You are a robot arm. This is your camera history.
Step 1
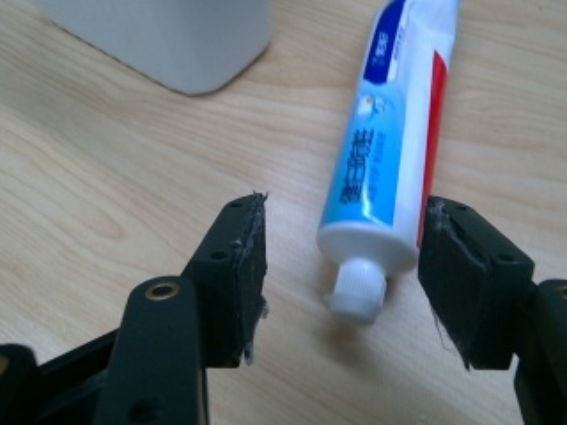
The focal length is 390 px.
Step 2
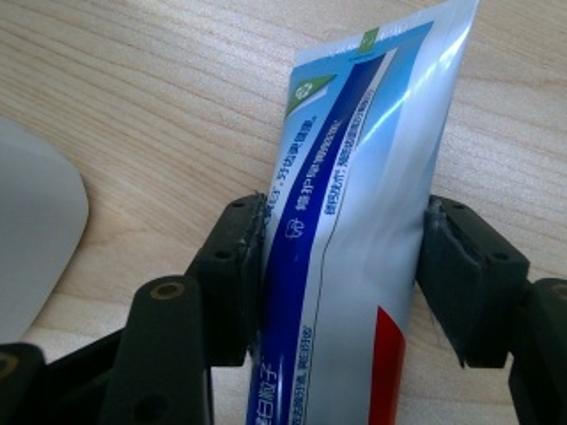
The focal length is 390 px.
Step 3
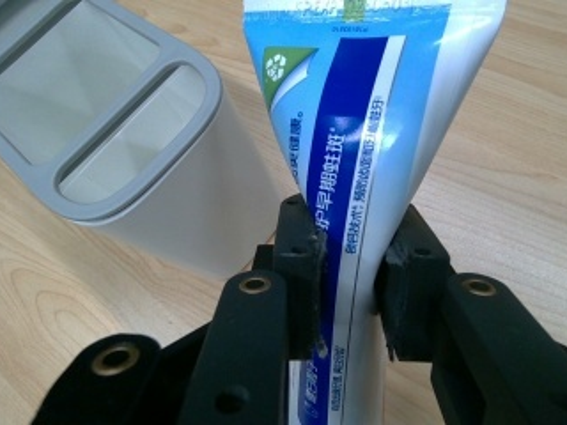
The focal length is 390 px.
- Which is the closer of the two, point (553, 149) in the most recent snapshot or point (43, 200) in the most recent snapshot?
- Point (43, 200) in the most recent snapshot.
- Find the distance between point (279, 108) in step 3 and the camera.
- About 0.078m.
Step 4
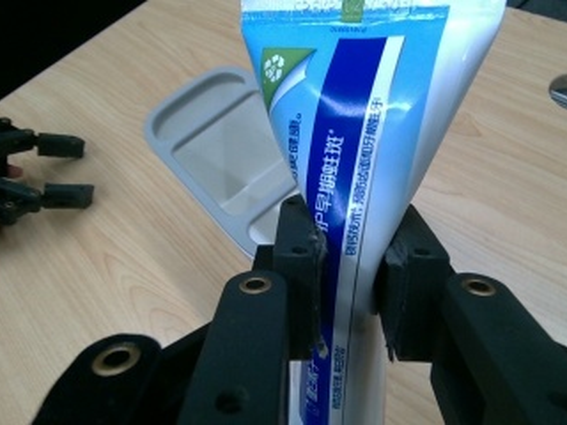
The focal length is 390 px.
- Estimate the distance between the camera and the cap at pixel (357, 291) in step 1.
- About 0.123m.
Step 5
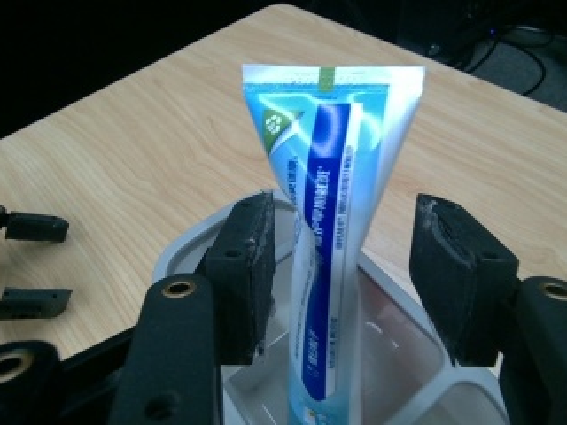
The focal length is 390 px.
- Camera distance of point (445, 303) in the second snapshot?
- About 0.080m.
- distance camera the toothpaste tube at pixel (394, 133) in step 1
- About 0.140m.
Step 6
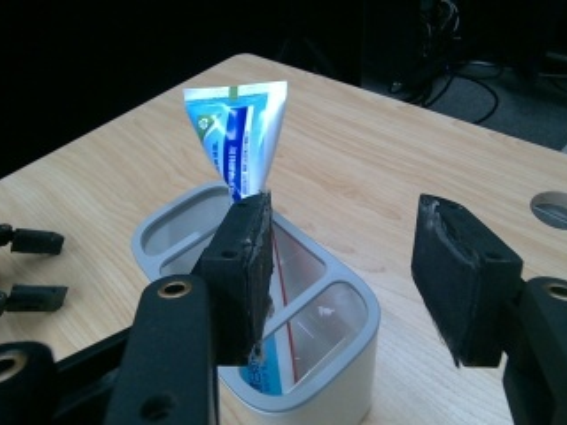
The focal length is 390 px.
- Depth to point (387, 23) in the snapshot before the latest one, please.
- About 1.435m.
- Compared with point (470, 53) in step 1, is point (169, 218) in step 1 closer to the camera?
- Yes.
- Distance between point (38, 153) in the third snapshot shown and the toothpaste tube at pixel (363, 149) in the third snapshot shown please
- About 0.139m.
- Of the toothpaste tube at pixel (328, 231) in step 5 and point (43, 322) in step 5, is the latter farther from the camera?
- Yes.
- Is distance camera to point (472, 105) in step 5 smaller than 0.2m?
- No.
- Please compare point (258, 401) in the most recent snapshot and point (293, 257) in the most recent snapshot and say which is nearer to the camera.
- Point (258, 401) in the most recent snapshot.
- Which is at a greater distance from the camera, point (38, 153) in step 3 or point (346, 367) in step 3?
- Point (38, 153) in step 3.
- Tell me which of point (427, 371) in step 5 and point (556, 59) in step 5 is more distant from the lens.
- Point (556, 59) in step 5.
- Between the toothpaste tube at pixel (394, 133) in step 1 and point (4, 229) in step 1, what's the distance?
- About 0.167m.
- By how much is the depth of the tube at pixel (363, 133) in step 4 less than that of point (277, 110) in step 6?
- 0.112m.
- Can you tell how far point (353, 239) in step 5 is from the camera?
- About 0.116m.
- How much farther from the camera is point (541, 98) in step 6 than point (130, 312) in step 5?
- 1.213m.
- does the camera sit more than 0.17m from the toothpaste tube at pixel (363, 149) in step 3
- No.
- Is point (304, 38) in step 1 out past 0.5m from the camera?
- No.
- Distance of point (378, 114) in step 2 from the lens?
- About 0.091m.
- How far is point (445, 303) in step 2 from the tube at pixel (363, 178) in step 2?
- About 0.033m.
